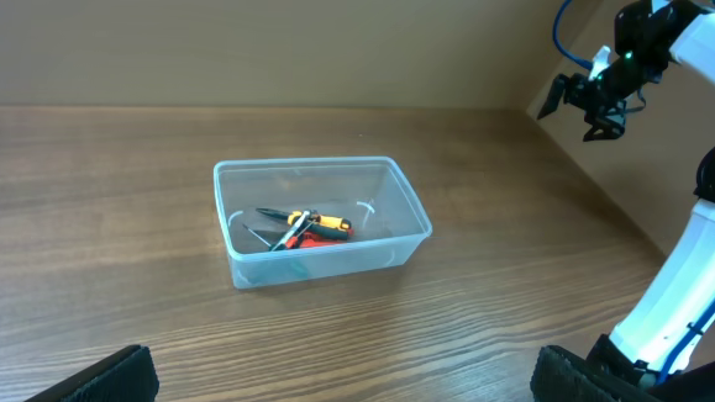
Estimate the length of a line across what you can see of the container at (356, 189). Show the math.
Actual span ~ 19.6 cm
Edges: (315, 158), (332, 275)
Span in pixels = sqrt((332 - 315)**2 + (275 - 158)**2) = 118 px
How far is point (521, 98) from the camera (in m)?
1.155
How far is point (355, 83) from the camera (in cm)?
92.0
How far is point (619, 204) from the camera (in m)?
0.997
